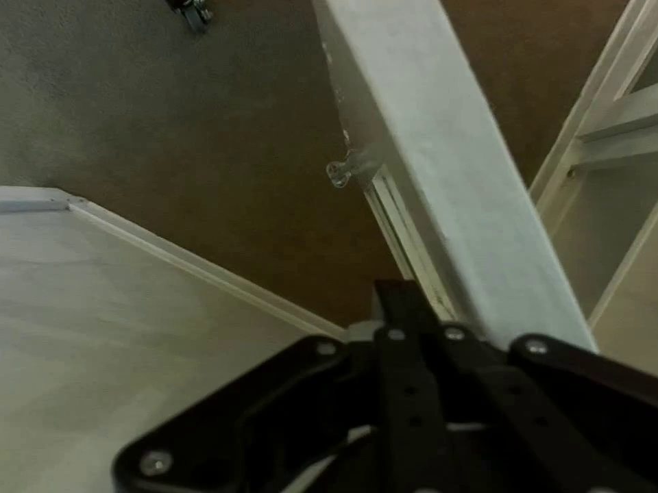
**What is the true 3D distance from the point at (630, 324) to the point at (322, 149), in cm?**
65.7cm

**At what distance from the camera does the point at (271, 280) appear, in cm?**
112.6cm

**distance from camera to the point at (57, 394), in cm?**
47.2cm

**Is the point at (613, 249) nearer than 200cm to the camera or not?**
Yes

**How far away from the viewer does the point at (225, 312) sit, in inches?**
36.5in

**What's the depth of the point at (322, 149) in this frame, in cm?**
108.8cm

